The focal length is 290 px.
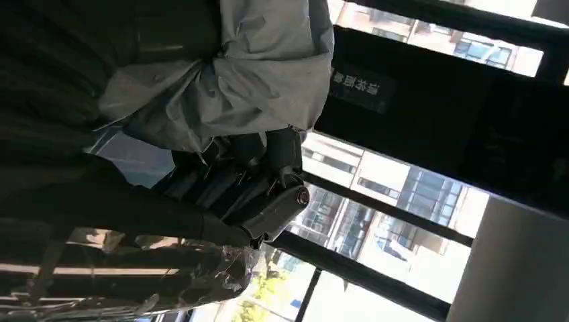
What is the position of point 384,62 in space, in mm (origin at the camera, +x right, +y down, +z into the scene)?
(130, -133, 381)

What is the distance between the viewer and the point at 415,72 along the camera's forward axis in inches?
14.63

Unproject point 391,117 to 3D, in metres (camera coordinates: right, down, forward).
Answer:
(0.137, -0.059, 0.375)

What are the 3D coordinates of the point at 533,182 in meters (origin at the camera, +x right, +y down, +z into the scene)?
(0.290, 0.022, 0.336)

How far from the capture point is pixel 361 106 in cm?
38.4

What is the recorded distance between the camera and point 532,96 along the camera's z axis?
342 mm

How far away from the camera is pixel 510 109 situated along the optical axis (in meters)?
0.346

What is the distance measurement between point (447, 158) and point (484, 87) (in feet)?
0.320

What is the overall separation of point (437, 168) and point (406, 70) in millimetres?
132

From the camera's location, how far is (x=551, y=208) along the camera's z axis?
331 mm

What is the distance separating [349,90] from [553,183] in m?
0.259

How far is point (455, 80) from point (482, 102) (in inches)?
1.66

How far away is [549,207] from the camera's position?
0.331m

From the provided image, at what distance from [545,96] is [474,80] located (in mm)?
79

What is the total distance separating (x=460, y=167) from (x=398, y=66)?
15.0 cm

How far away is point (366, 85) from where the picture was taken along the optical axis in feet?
1.259

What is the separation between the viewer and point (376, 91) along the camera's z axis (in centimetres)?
38.1

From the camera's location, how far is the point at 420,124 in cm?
36.7
